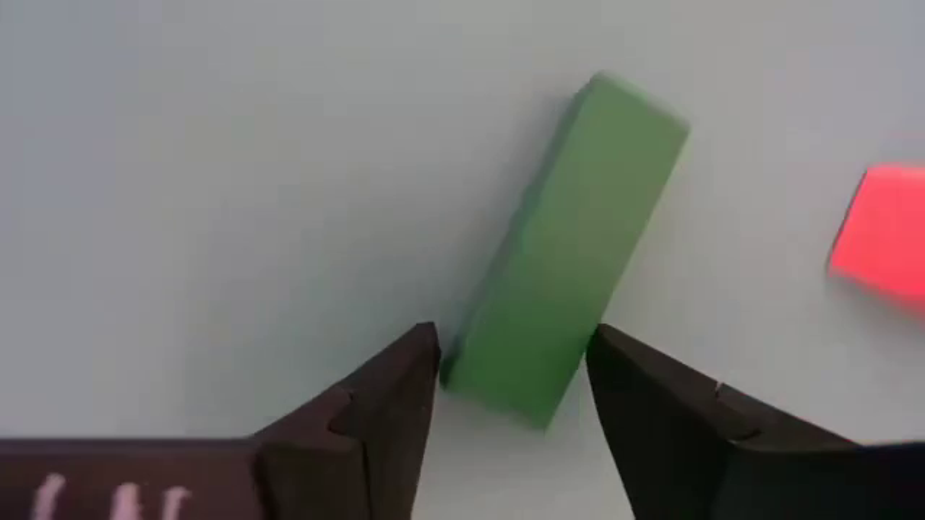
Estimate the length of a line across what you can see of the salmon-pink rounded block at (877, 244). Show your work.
Physical size ≈ 3.0 cm
Endpoints: (877, 166), (877, 289)
Size in pixels = 289 − 166 = 123 px
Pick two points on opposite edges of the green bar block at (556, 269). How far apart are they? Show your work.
Physical size ≈ 7.1 cm
Endpoints: (490, 406), (641, 95)
Size in pixels = √((641 − 490)² + (406 − 95)²) = 346 px
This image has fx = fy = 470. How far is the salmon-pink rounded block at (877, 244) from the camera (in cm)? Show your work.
Distance from the camera = focal length × physical size / size in pixels = 470 × 3.0 / 123 = 11.5 cm
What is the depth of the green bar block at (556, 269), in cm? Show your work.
Distance from the camera = focal length × physical size / size in pixels = 470 × 7.1 / 346 = 9.6 cm
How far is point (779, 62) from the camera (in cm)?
11.0
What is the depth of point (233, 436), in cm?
10.1
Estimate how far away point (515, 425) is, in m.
0.107
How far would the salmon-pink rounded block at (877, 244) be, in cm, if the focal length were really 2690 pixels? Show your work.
Distance from the camera = focal length × physical size / size in pixels = 2690 × 3.0 / 123 = 65.6 cm
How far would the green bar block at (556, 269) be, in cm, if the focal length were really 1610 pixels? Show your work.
Distance from the camera = focal length × physical size / size in pixels = 1610 × 7.1 / 346 = 33.0 cm
